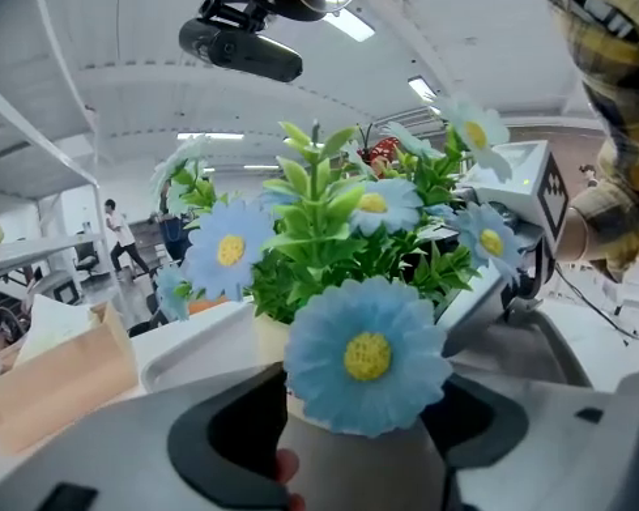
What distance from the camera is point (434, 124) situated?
10.583 feet

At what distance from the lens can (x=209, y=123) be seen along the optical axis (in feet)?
10.850

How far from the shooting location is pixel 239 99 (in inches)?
107.25

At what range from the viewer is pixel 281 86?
98.95 inches

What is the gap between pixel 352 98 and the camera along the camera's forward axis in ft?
9.797

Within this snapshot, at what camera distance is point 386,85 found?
8.173 feet

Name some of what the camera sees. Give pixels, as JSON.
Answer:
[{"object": "tan box", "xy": [52, 379]}]

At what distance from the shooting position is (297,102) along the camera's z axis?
3.031 metres
